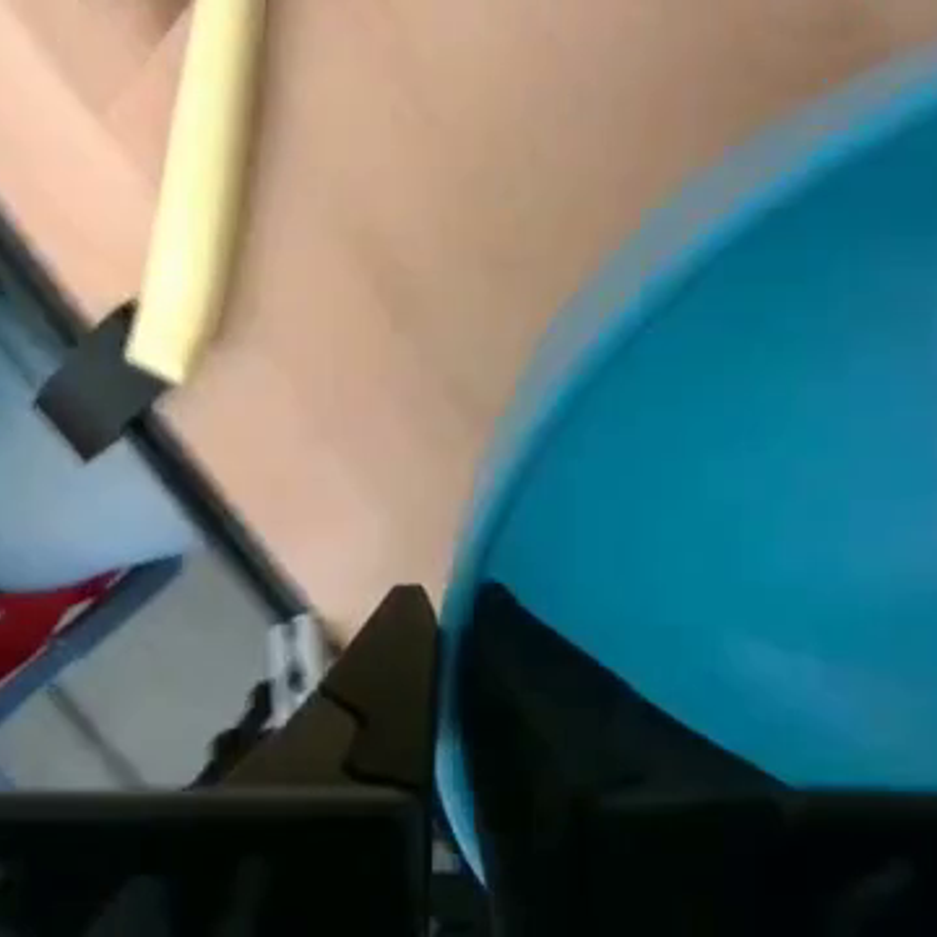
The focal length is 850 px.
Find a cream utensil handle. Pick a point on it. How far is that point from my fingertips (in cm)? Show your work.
Where the fingertips would meet: pixel (435, 619), depth ≈ 10.9 cm
Cream utensil handle: pixel (201, 193), depth ≈ 19.5 cm
Forward = object depth - fingertip depth = 19.5 - 10.9 = 8.6 cm
Right of the fingertips ≈ -4.6 cm
Down from the fingertips ≈ -8.4 cm
Straight-line distance = √(forward² + right² + down²) = √(8.6² + (-4.6)² + (-8.4)²) = 12.9 cm
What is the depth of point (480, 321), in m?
0.188
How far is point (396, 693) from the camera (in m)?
0.074
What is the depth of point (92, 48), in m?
0.198
